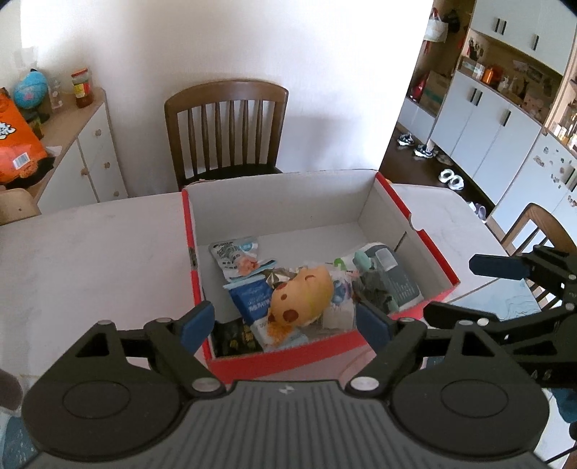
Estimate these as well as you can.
Q1. What's the z-distance of the surface at (331, 326) from the camera (cm)?
A1. around 28.8 cm

Q2. i need the depth for the surface at (243, 363)
Measure in cm.
A2. around 19.8 cm

Q3. What's the z-distance of the surface at (283, 169) from the camera (cm)?
A3. around 124.9 cm

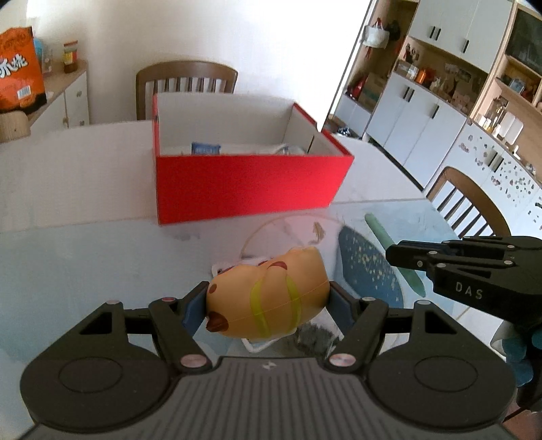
Q4. What's the z-distance of the surface at (375, 155) from the camera (cm)?
A4. around 67.5 cm

Q5. i need the depth for the surface at (140, 414)
Measure in cm.
A5. around 3.7 cm

Q6. What's the z-distance of the surface at (391, 303) from the camera (cm)?
A6. around 32.2 cm

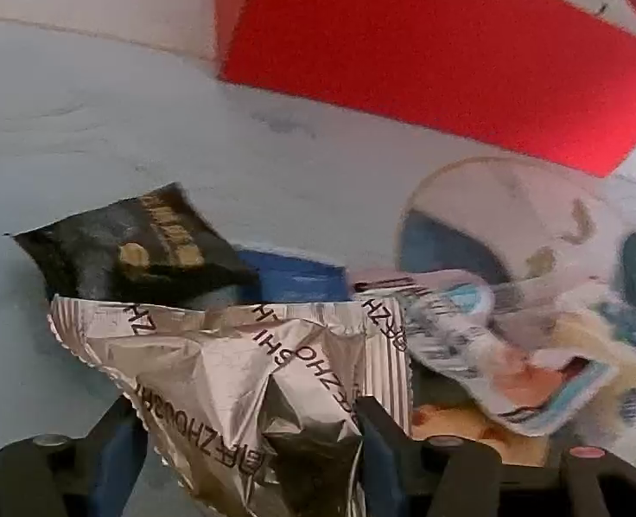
Q7. What's the z-distance of the surface at (292, 209) from the camera (cm)?
A7. around 28.7 cm

Q8. i need the depth for the surface at (174, 430)
Measure in cm.
A8. around 13.0 cm

Q9. What's the z-distance of the surface at (55, 254) from the camera (cm)?
A9. around 19.9 cm

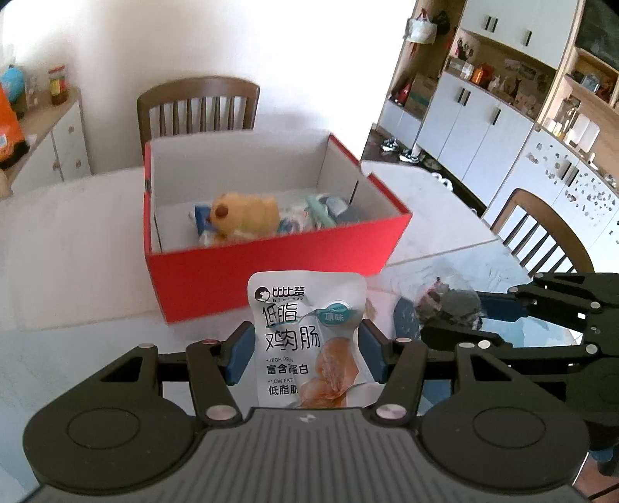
Q10. What's the z-distance of the surface at (317, 378) from the camera (cm)?
A10. around 14.0 cm

Q11. i need the depth for the surface at (348, 324)
Measure in cm.
A11. around 15.2 cm

Q12. What's the z-distance of the surface at (172, 222) from the camera (cm)?
A12. around 37.7 cm

